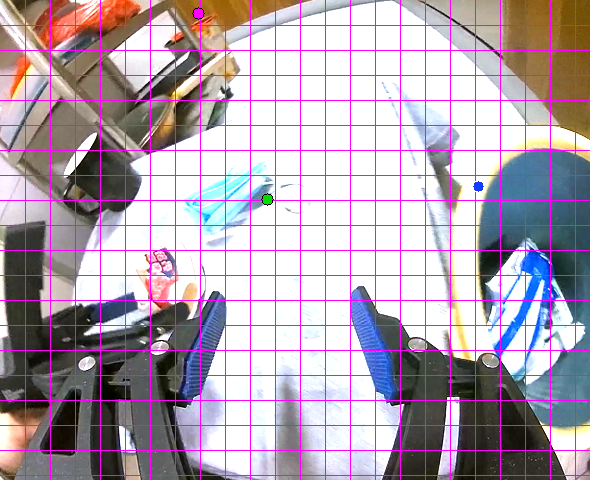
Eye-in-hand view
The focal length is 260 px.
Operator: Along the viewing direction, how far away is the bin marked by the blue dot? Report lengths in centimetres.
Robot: Depth: 14.5 cm.
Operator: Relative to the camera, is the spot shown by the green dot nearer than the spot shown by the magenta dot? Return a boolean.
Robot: true
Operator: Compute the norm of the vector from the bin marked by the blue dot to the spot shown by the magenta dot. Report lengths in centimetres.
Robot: That's roughly 171.3 cm.
